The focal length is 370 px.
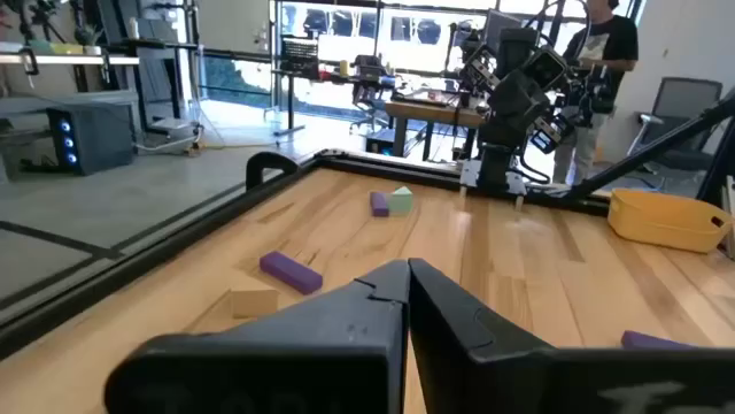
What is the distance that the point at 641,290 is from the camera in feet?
1.50

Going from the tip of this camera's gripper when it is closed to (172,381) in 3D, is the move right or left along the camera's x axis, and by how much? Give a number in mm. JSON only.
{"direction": "left", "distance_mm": 29}

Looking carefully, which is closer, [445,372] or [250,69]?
[445,372]

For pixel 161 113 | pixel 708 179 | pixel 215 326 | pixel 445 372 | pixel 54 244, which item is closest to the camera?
pixel 445 372

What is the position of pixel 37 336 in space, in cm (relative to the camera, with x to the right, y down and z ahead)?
(-27.4, 10.3, 30.3)

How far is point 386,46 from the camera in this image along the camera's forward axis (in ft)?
13.24

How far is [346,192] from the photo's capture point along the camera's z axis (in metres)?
0.68

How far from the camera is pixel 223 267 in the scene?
0.42 m

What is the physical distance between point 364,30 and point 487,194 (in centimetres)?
381.4

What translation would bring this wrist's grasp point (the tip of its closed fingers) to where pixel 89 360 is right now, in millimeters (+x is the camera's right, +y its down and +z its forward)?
(-230, 97, 177)

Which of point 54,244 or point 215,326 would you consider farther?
point 54,244

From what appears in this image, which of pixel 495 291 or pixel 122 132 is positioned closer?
pixel 495 291

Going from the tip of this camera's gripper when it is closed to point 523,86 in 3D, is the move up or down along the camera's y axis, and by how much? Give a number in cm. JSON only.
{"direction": "up", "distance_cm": 19.8}

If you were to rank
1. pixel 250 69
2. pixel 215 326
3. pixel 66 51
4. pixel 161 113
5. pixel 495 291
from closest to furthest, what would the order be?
1. pixel 215 326
2. pixel 495 291
3. pixel 66 51
4. pixel 161 113
5. pixel 250 69

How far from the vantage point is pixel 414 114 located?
81.50 inches

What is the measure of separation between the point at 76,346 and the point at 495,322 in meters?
0.36

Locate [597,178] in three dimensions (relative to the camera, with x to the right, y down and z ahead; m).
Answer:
(0.420, -0.059, 0.682)

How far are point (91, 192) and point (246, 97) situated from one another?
7.749 feet

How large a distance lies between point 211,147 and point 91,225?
1.96 m

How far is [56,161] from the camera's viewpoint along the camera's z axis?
10.357ft

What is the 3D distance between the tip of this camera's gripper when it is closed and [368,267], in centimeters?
34.5

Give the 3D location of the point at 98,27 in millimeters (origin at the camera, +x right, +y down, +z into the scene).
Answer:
(-2590, -1745, 3493)

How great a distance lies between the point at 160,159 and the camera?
11.986 ft

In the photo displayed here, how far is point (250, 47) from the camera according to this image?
4371 mm

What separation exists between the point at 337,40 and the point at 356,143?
1.36m

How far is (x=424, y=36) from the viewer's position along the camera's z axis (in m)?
3.90

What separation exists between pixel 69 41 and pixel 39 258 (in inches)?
94.21
